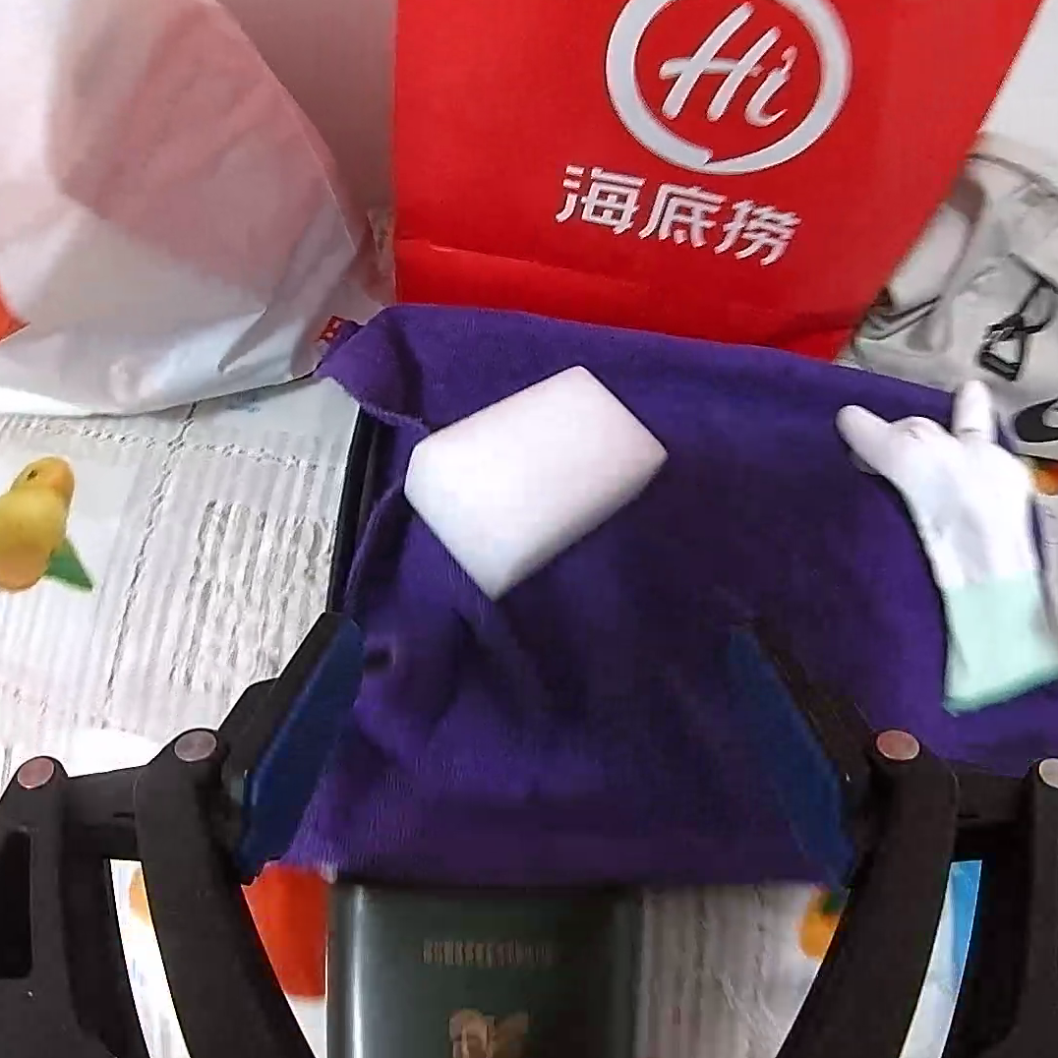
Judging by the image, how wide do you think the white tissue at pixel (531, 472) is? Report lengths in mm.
around 56 mm

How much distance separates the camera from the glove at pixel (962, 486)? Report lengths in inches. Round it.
around 9 in

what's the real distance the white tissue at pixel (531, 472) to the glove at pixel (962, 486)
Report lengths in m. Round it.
around 0.20 m

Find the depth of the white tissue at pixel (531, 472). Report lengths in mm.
around 202 mm

